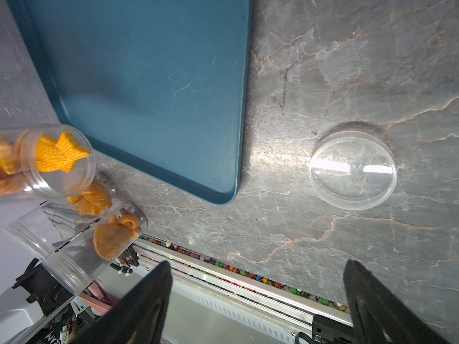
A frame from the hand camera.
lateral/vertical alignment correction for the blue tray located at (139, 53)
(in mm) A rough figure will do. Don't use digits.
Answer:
Left by one hundred twenty-one millimetres, up by eighty-seven millimetres.
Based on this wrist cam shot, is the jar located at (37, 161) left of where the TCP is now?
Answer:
Yes.
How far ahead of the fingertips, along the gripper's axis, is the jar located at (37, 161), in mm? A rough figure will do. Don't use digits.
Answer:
Ninety-nine millimetres.
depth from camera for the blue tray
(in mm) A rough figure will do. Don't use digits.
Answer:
Two hundred three millimetres.
